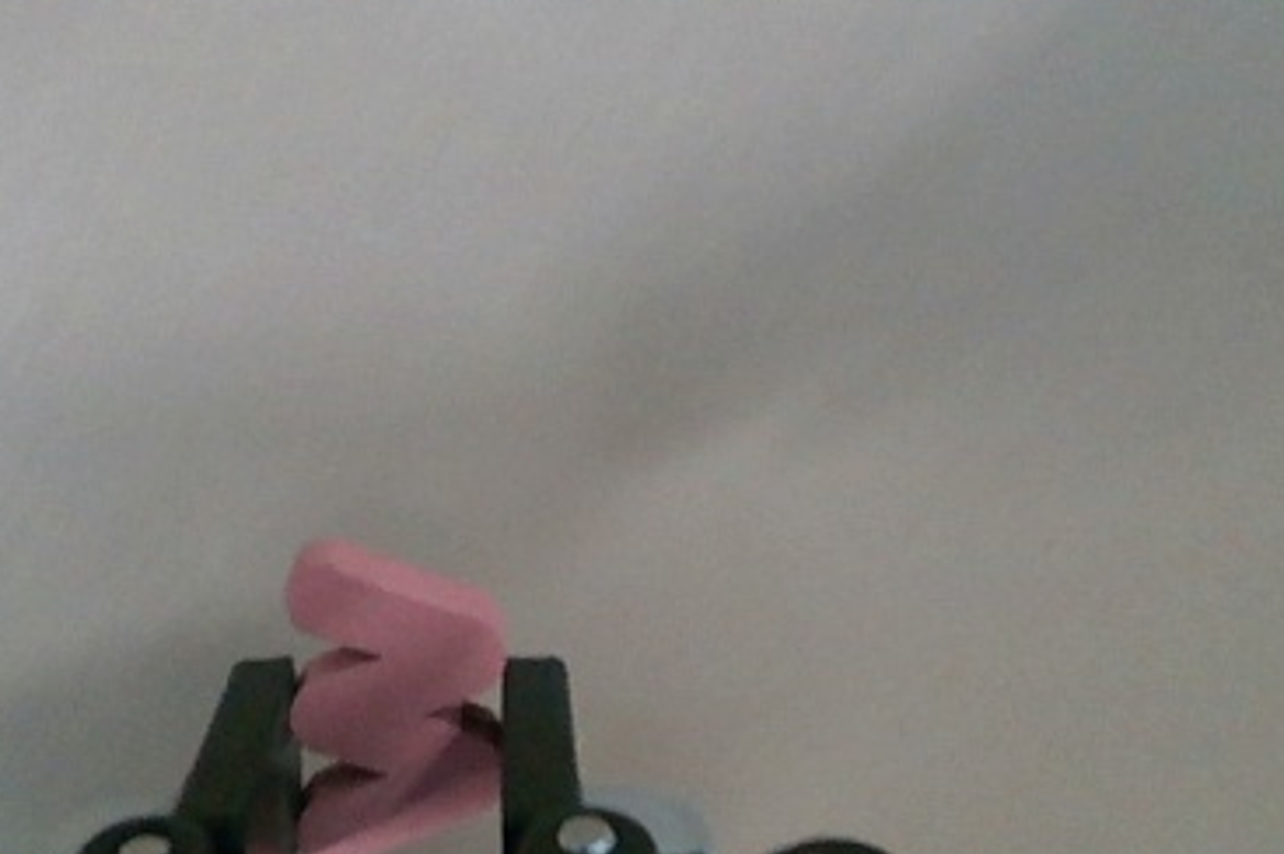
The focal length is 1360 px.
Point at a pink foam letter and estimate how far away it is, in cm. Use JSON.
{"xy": [393, 705], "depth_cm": 14.8}
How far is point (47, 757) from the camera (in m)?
0.25
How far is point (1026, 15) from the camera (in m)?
0.24
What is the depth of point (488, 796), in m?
0.15
